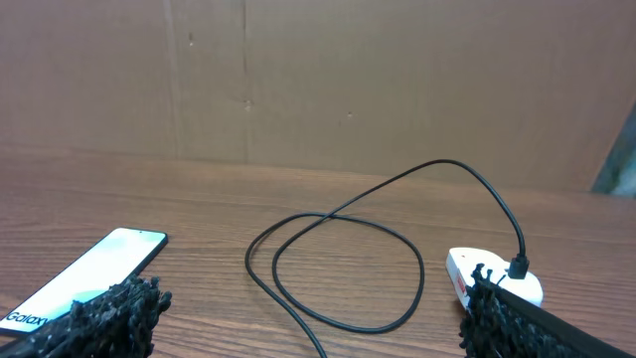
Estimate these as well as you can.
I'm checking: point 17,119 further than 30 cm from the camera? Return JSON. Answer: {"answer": true}
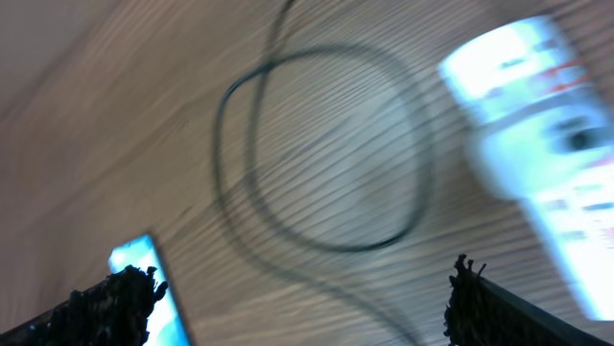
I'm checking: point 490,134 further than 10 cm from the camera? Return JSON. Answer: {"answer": true}
